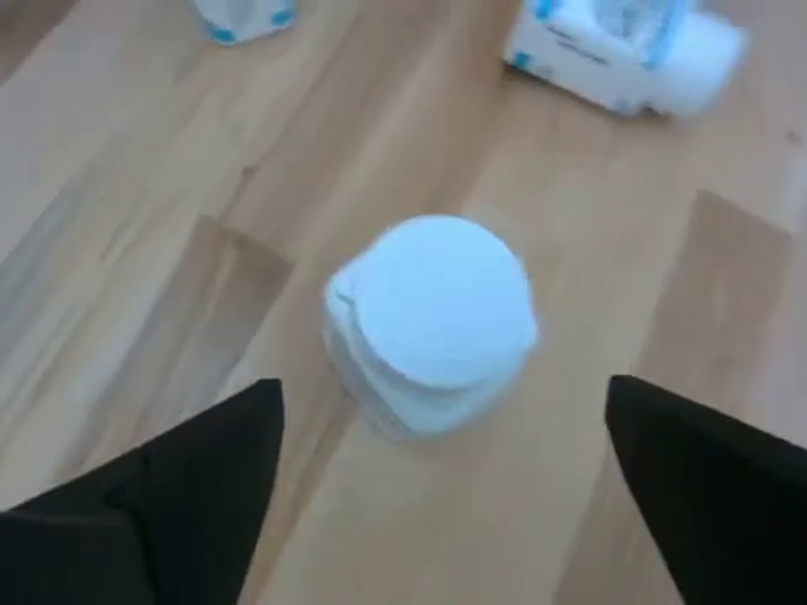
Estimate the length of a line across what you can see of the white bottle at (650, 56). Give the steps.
True span: about 8.9 cm
Edges: (509, 45), (738, 63)
Span in pixels = sqrt((738 - 509)^2 + (63 - 45)^2) = 230 px
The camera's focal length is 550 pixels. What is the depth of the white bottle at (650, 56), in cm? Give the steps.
Distance = focal length * true span / span in pixels = 550 * 8.9 / 230 = 21.3 cm
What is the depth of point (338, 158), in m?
0.21
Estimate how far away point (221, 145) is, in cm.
20.9
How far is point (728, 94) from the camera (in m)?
0.25
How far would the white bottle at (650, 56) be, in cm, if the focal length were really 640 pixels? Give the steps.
Distance = focal length * true span / span in pixels = 640 * 8.9 / 230 = 24.8 cm
